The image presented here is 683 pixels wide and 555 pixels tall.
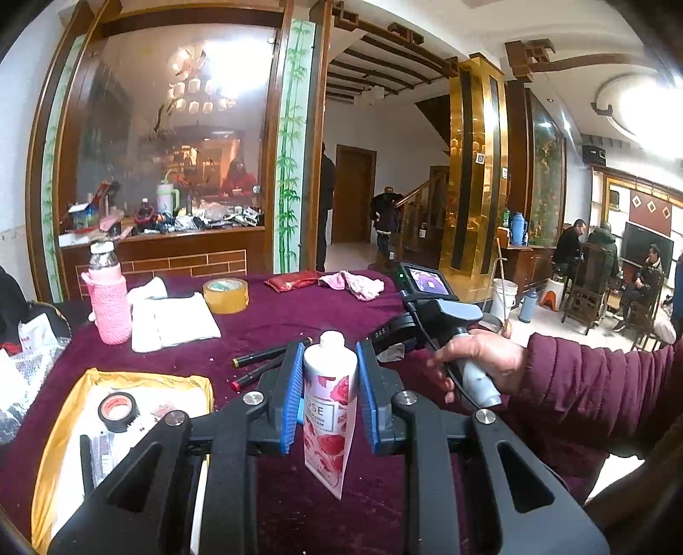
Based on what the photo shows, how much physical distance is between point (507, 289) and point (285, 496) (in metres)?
2.656

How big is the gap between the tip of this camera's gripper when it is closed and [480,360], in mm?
199

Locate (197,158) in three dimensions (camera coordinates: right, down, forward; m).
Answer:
(-0.700, -0.659, 1.172)

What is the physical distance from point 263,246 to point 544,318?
3.172 metres

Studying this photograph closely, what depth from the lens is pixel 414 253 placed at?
356.6 cm

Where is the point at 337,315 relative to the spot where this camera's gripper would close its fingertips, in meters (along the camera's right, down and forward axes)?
(0.020, 0.042, 0.454)

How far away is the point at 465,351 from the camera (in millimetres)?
246

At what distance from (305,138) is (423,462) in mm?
1586

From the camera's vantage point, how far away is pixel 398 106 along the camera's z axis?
4.072m

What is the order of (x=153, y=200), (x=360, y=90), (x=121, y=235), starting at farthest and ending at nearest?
(x=360, y=90) → (x=153, y=200) → (x=121, y=235)

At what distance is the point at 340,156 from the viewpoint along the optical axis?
15.244 feet

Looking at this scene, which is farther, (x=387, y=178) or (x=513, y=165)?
(x=387, y=178)

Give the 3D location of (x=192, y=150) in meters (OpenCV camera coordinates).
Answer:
(-0.727, -0.701, 1.144)

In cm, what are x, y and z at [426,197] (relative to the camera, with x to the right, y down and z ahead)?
(151.8, -131.0, 374.7)

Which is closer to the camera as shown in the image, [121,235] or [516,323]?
[121,235]

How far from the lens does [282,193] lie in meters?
1.428

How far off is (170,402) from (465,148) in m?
2.572

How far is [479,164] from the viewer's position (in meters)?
1.847

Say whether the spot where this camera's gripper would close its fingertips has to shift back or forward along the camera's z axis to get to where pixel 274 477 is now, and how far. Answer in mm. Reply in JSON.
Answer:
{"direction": "forward", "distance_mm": 72}

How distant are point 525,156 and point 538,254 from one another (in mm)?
1268

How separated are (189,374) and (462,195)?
8.045 ft

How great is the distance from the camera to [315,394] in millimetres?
105

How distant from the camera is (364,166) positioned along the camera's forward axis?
15.961 ft

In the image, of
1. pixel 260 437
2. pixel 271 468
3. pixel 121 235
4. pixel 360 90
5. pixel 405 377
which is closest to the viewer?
pixel 260 437

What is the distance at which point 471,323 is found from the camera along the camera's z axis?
0.268 meters

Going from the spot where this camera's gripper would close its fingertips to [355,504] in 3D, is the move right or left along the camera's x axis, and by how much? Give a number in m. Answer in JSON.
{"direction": "right", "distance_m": 0.026}

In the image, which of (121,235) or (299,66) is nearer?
(121,235)
